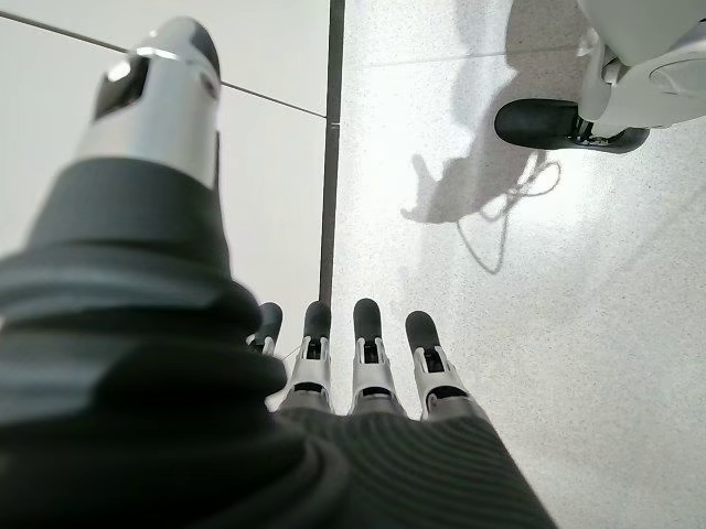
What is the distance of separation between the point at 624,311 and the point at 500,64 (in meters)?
0.423

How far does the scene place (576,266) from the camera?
21.78 inches

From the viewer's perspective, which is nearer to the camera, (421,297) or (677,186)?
(677,186)

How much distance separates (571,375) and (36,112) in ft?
2.481

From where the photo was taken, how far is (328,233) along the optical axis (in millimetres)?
668

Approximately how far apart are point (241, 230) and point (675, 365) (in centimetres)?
66.3

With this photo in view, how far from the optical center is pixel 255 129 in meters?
0.444

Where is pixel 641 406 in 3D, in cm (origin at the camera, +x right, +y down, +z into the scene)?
(48.6, 25.3, 55.5)

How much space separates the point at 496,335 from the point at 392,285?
7.78 inches

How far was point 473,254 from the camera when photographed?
611 millimetres

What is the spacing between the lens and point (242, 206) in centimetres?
43.6

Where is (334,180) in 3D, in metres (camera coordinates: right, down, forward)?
(0.009, -0.125, 0.667)

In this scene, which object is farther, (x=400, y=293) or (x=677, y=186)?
(x=400, y=293)

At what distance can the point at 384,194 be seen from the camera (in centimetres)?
65.1

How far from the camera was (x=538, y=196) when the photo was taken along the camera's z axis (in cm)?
55.6

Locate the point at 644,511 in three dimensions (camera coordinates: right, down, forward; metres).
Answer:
(0.516, 0.440, 0.578)

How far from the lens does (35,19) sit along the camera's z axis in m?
0.236

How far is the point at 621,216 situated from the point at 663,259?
81mm

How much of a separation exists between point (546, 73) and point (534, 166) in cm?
13.5

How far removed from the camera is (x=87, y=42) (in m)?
0.266
